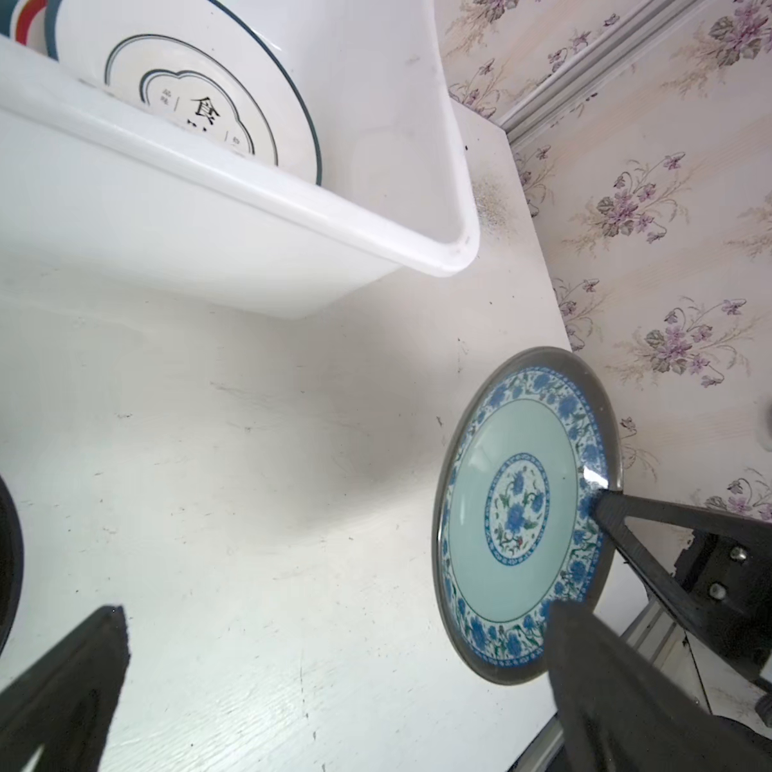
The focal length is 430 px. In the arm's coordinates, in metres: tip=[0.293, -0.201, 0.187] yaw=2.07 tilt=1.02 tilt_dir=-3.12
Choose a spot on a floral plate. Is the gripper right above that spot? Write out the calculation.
Floral plate: at (531, 462)
Spot straight below the gripper: (138, 595)
Offset right in the image ≈ 0.153 m
Offset up in the image ≈ 0.061 m
Image right, in the arm's axes = (cos(yaw), sin(yaw)) = (cos(2.07), sin(2.07)) = (-0.479, 0.878)
Image up, in the arm's axes = (-sin(yaw), cos(yaw)) = (-0.878, -0.479)
Move = offset right × image right + offset up × image up = 0.153 × (-0.479, 0.878) + 0.061 × (-0.878, -0.479) = (-0.127, 0.105) m
New position = tip + move = (0.293, -0.201) + (-0.127, 0.105) = (0.166, -0.096) m
Length of the move = √((-0.127)² + 0.105²) = 0.165 m
Lined up (within 0.02 m)? 0.165 ≥ 0.02, so no
